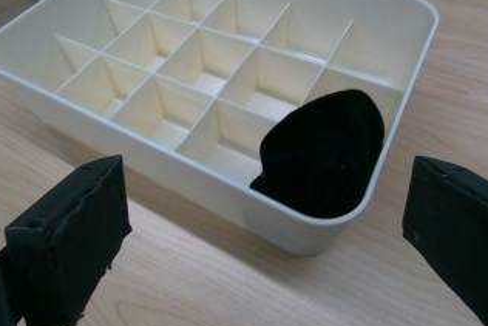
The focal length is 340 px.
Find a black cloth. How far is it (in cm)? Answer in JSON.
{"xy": [321, 153], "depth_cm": 18.8}
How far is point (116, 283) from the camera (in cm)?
22.2
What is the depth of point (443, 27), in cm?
33.8
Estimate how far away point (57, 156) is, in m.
0.283
